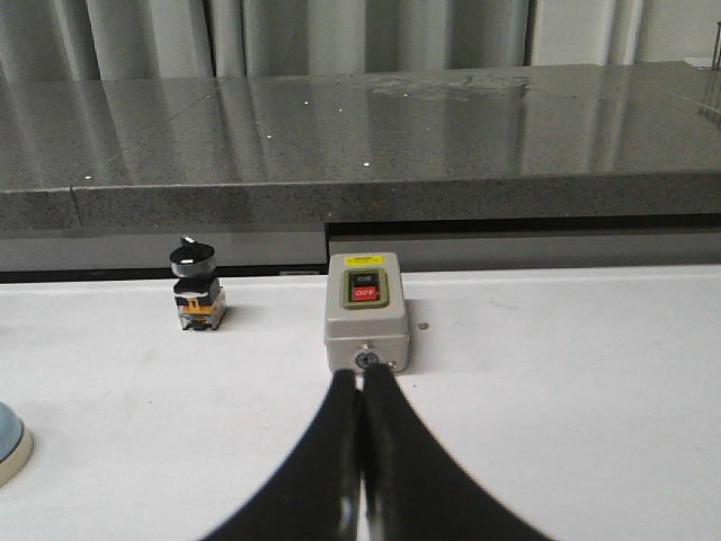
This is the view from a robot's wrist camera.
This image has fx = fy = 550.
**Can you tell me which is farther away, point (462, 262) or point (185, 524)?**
I'd go with point (462, 262).

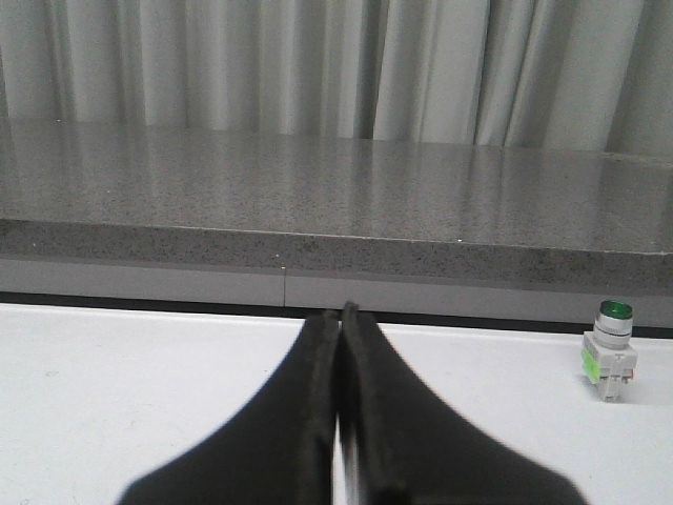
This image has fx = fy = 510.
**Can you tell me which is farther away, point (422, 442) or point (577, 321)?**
I'd go with point (577, 321).

